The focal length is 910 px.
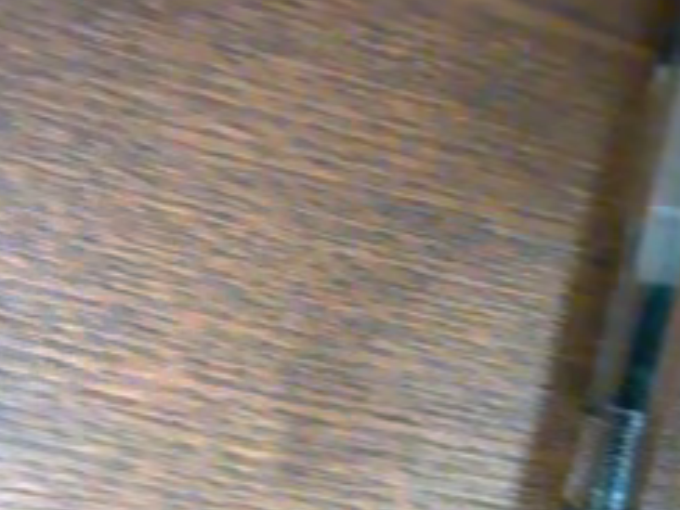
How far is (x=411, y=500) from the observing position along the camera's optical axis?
0.121 metres

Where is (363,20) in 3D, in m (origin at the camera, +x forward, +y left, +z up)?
(0.109, -0.003, 0.027)

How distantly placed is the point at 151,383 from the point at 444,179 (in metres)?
0.045

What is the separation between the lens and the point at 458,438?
11.9 centimetres

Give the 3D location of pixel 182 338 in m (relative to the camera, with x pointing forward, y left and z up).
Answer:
(0.118, 0.019, -0.011)

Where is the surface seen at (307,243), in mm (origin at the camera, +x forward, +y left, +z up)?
(115, 3, 1)

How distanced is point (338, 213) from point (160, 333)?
2.7cm

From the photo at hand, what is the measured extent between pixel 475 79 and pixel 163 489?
66mm

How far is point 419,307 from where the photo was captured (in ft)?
0.378

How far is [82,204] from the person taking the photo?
0.116m

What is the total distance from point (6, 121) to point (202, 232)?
24 millimetres

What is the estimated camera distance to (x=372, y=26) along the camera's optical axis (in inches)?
4.28

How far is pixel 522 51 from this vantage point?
0.108m

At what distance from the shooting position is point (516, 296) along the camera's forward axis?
0.374ft

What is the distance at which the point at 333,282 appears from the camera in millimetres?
116

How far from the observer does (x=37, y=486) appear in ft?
0.408

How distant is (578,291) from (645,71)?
28 mm
